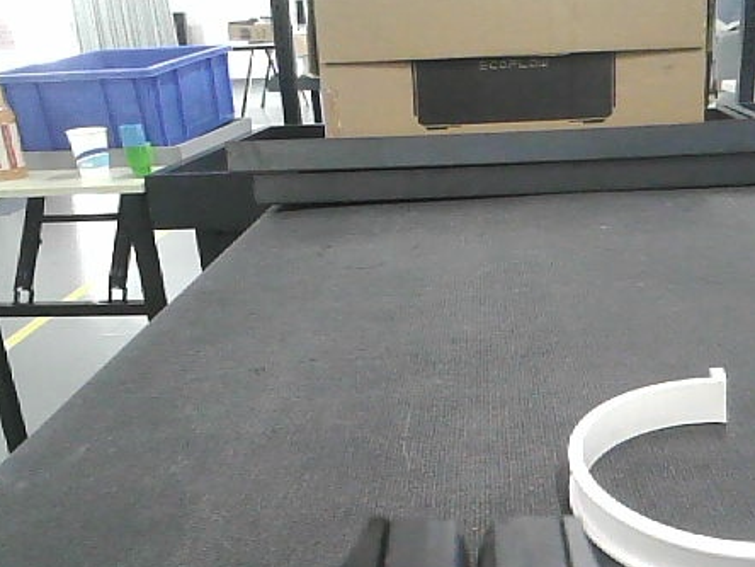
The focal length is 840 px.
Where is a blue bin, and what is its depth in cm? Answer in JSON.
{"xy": [174, 91], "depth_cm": 167.1}
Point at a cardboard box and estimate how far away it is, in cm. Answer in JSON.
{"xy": [385, 12], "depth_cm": 100.0}
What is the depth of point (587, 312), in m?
0.654
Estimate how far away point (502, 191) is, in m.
1.046
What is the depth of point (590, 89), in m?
1.021
